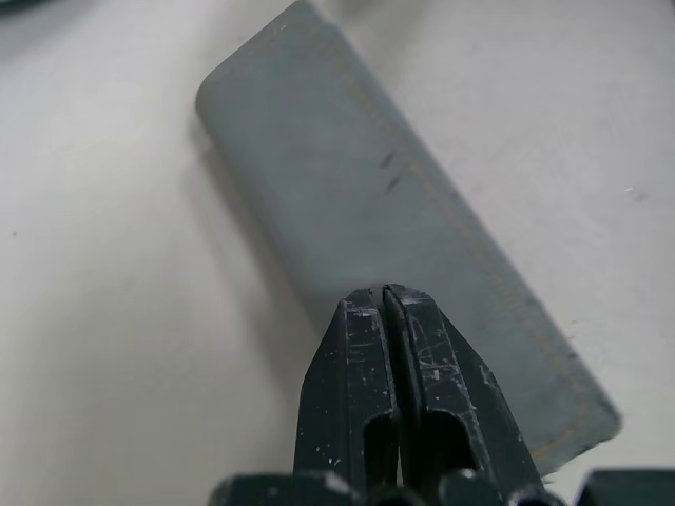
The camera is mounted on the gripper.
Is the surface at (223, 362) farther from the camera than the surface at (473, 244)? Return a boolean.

true

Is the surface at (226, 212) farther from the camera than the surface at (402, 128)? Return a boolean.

true

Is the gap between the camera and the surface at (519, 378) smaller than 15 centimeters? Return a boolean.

true

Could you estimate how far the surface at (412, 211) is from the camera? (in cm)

The surface at (412, 211) sits about 11.3 centimeters away.

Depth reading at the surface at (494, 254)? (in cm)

Maybe 11.2 centimeters.

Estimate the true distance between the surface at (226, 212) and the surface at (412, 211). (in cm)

My estimate is 7.9 centimeters.

